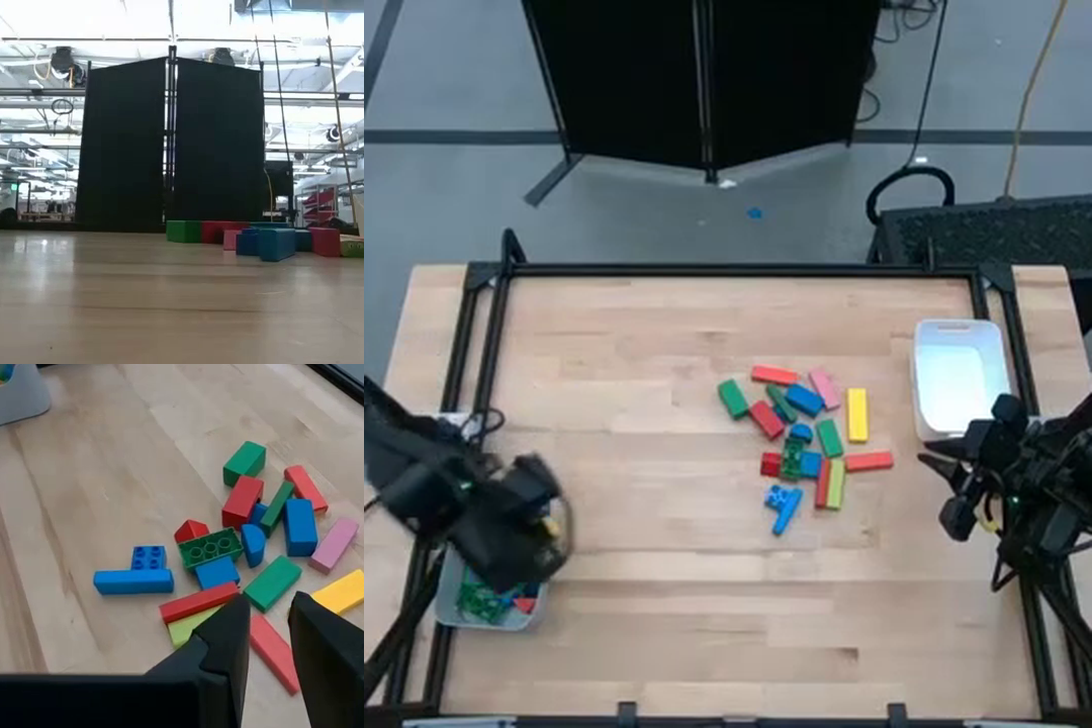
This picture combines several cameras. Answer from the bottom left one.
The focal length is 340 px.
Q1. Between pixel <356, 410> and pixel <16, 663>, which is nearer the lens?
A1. Pixel <16, 663>.

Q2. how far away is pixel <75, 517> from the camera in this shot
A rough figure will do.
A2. 43 centimeters.

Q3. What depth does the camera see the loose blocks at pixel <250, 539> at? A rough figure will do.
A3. 35 centimeters.

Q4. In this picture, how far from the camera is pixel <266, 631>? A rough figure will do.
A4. 30 centimeters.

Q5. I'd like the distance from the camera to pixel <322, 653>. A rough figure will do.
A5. 7 centimeters.

